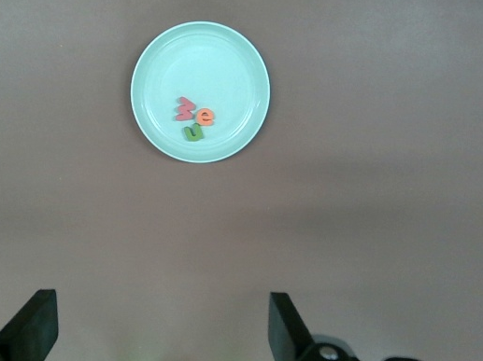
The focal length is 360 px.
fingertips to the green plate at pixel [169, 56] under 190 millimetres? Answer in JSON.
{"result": false}
